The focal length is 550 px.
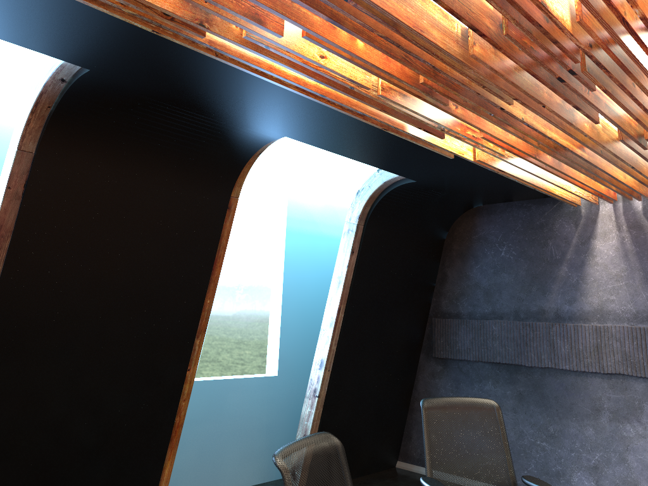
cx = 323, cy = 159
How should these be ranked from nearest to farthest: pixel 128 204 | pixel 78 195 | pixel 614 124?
pixel 614 124
pixel 78 195
pixel 128 204

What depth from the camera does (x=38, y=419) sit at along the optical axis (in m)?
3.71

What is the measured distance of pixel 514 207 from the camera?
6358mm

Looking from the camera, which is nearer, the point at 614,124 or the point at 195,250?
the point at 614,124

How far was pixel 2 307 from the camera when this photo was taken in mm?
3492

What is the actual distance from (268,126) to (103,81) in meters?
1.19

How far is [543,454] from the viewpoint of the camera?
556 centimetres

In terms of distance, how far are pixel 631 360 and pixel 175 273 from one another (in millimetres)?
4254

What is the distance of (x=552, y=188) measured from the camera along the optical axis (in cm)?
522

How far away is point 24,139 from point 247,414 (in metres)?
3.79

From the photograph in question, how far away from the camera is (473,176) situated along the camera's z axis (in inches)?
206

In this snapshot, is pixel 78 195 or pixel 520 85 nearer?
pixel 520 85

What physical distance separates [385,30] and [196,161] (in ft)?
7.47

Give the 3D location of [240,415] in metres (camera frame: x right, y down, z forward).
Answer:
(-0.86, 2.65, 5.76)

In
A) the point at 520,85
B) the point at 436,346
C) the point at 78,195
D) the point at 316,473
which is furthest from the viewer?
the point at 436,346

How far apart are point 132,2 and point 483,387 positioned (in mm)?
5616

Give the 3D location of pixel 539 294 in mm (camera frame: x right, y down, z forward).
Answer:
(2310, 1445, 5949)

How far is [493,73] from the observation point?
2880mm

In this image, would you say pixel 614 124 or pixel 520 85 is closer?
pixel 520 85

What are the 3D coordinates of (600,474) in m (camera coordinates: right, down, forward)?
(2.59, 2.94, 5.19)

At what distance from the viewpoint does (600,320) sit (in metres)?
5.48

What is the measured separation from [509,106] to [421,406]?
2.00m

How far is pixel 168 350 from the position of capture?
4.34m
